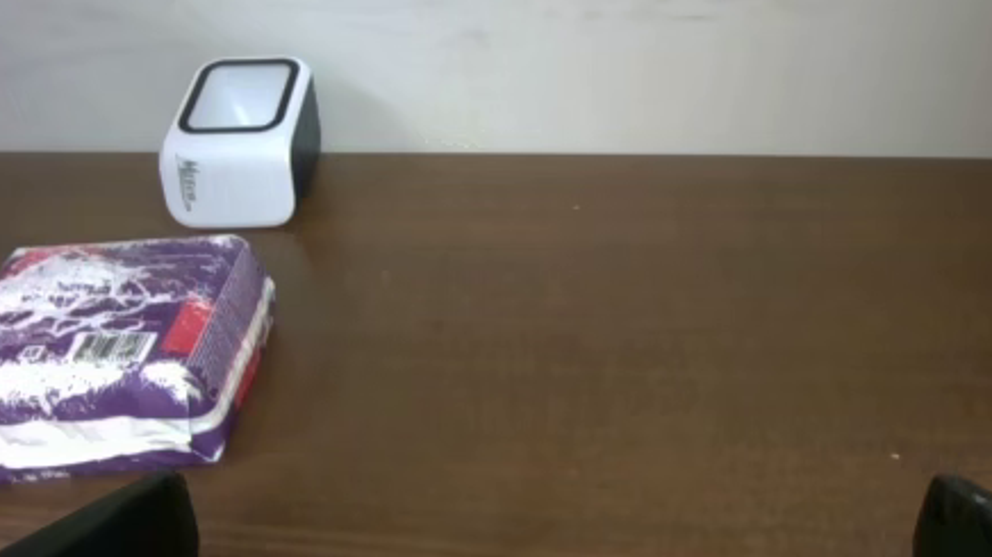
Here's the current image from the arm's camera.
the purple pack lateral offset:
left: 19.1 cm
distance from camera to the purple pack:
29.9 cm
